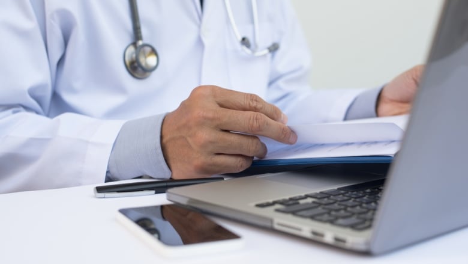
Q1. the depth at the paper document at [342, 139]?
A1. Around 0.794 meters.

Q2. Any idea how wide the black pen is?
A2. Around 0.014 meters.

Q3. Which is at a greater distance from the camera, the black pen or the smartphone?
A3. The black pen.

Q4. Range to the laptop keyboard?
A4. Around 0.614 meters.

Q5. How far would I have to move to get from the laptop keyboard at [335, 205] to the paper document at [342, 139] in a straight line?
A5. Around 0.190 meters.

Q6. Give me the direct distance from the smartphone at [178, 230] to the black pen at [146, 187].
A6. Around 0.182 meters.

